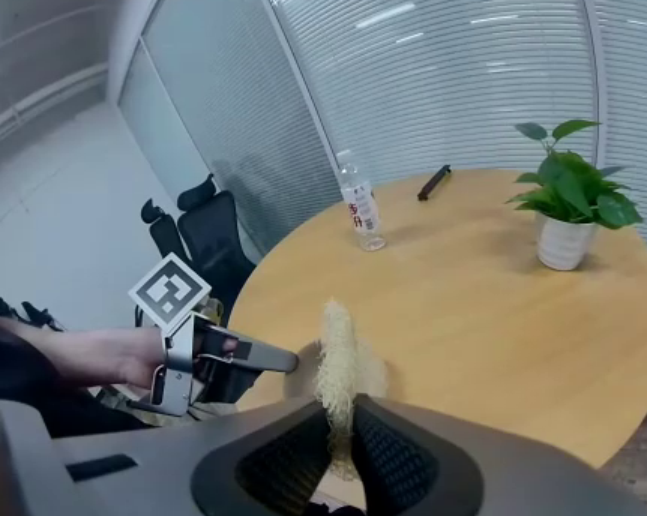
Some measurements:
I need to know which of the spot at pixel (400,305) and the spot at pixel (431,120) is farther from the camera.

The spot at pixel (431,120).

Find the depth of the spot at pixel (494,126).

60.1 centimeters.

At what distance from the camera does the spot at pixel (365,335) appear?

33.3 centimeters.

